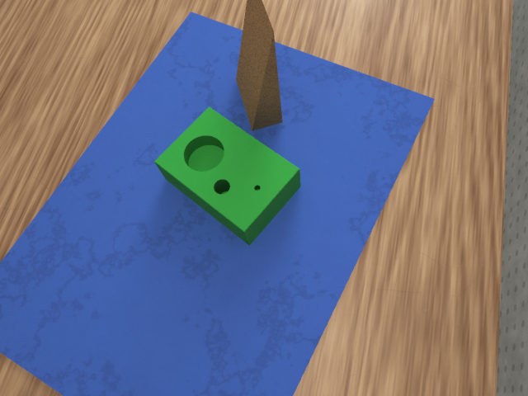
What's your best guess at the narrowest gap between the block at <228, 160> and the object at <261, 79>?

1.6 cm

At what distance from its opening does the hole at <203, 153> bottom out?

1.5 cm

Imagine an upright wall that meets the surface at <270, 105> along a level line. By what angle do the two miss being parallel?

0 deg

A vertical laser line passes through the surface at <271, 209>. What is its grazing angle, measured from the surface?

0 deg

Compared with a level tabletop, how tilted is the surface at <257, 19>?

76 deg

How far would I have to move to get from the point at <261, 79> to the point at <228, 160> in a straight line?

6.6 cm

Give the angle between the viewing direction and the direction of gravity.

24 deg

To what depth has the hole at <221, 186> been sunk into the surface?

2.2 cm

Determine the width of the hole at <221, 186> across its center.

1.2 cm

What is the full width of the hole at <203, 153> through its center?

3.2 cm

